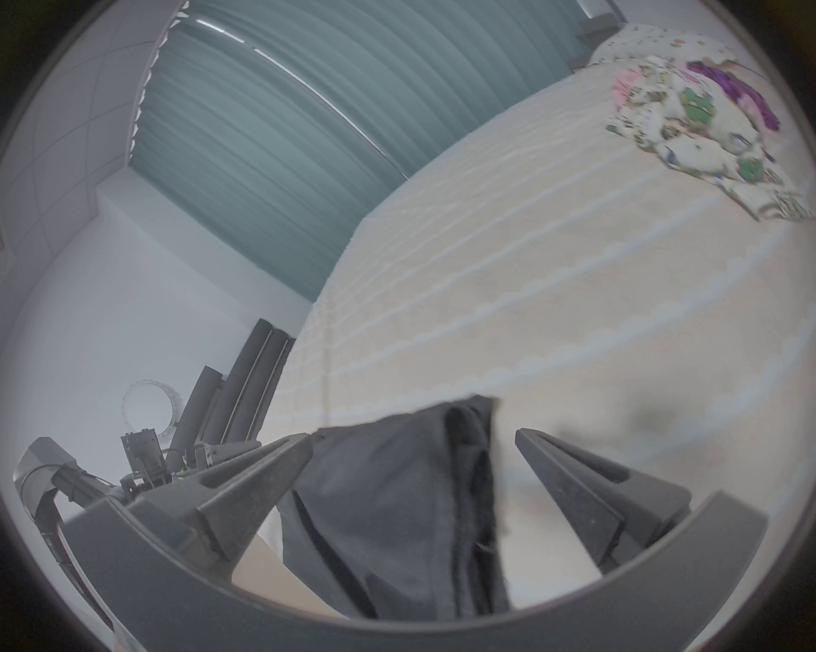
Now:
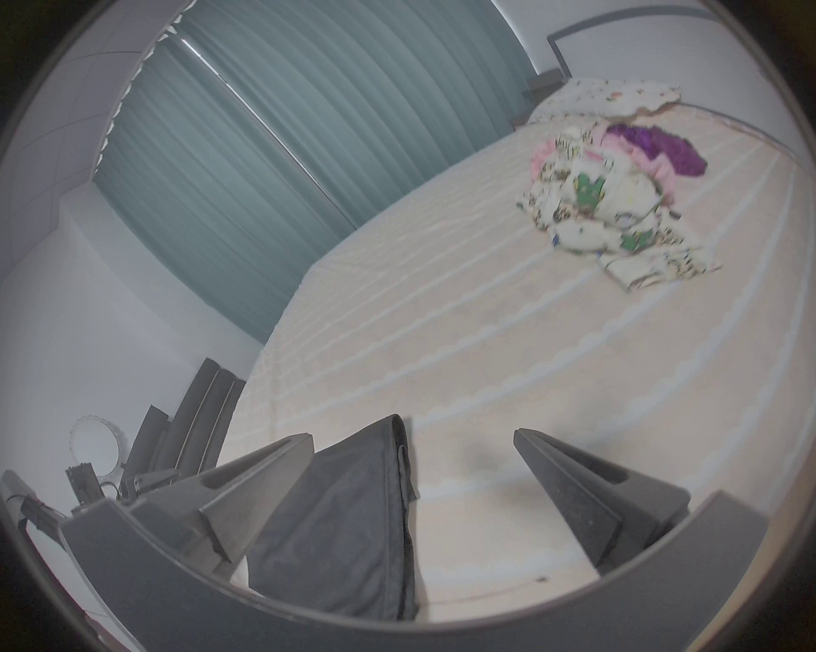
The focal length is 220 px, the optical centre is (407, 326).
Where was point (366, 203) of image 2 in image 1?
[419, 154]
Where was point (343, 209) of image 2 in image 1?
[394, 161]
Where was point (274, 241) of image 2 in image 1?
[322, 200]
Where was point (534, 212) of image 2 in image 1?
[634, 131]
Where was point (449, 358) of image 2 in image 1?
[567, 282]
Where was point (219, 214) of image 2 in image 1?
[264, 177]
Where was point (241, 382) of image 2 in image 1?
[293, 340]
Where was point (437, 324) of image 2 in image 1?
[541, 245]
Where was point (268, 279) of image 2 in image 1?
[318, 238]
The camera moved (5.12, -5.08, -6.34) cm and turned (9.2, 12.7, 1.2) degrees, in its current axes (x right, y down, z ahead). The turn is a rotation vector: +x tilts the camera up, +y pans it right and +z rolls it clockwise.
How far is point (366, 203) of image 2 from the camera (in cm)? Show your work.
Same point in image 1: (419, 154)
Lens distortion: too large to triangulate
Depth by eye ≈ 139.7 cm
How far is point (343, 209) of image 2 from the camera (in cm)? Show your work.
Same point in image 1: (394, 161)
Lens distortion: too large to triangulate
Depth by eye ≈ 140.3 cm
